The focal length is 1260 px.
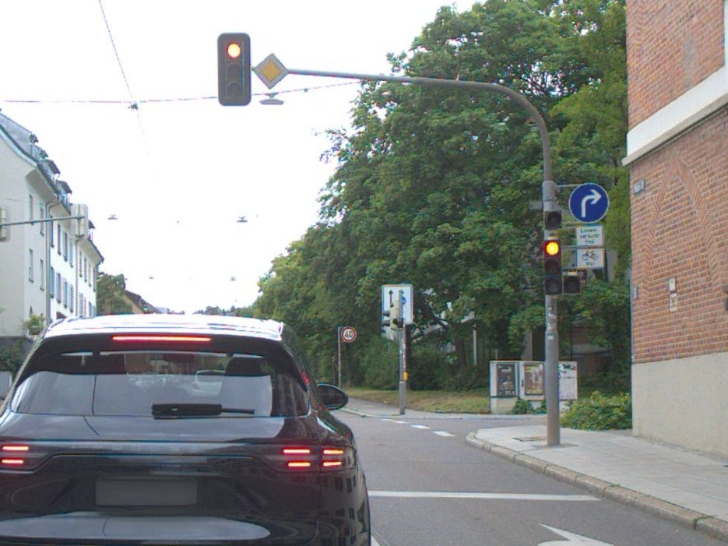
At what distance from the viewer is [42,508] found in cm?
507

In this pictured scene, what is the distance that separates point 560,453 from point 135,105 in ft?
44.7

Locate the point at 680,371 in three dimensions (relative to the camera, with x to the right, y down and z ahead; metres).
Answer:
(4.53, 1.37, 18.44)

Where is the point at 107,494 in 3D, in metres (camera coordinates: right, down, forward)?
(-1.01, 0.83, 4.83)

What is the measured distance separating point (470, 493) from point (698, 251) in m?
5.82

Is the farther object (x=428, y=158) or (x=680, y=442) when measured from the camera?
(x=428, y=158)

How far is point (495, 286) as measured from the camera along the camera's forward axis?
40.6 m

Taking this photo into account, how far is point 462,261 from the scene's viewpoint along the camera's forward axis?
139ft

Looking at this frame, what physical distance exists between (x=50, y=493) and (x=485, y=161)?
39412 millimetres

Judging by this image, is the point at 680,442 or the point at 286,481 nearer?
the point at 286,481

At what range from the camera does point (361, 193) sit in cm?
5194

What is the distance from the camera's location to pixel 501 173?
1704 inches

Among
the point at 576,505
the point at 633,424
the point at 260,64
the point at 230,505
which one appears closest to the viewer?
the point at 230,505

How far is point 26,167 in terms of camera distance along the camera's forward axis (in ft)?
222

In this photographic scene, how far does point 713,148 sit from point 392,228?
1090 inches

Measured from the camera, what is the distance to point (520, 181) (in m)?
41.8

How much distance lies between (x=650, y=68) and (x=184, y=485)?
52.4 feet

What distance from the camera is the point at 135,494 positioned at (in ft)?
17.1

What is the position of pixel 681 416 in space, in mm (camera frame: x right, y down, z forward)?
(4534, 1971, 18404)

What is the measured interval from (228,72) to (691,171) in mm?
6895

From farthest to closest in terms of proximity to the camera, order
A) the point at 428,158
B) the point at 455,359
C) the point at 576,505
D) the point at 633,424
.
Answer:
1. the point at 455,359
2. the point at 428,158
3. the point at 633,424
4. the point at 576,505

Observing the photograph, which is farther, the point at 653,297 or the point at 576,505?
the point at 653,297

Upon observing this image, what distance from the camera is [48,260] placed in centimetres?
7559
